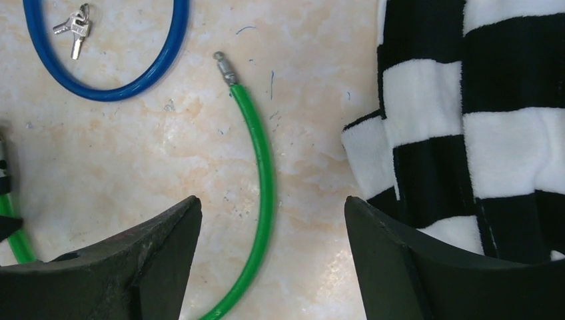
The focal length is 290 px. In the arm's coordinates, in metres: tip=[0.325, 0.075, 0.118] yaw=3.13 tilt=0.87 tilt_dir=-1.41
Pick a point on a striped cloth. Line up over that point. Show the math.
Striped cloth: at (456, 150)
Going straight down, the gripper lands at: (300, 184)
Offset right in the picture: about 0.110 m
Offset up in the picture: about 0.029 m
Picture right, in the arm's axes = (cos(yaw), sin(yaw)) = (cos(3.13), sin(3.13)) = (-1.000, 0.012)
Picture up, in the arm's axes = (-sin(yaw), cos(yaw)) = (-0.012, -1.000)
Move = offset right * picture right + offset up * picture up = 0.110 * (-1.000, 0.012) + 0.029 * (-0.012, -1.000) = (-0.110, -0.028) m
New position = tip + move = (0.325, 0.075) + (-0.110, -0.028) = (0.215, 0.047) m
Length of the move = sqrt((-0.110)^2 + (-0.028)^2) = 0.114 m
Lined up already (within 0.02 m)? 0.114 >= 0.02, so no
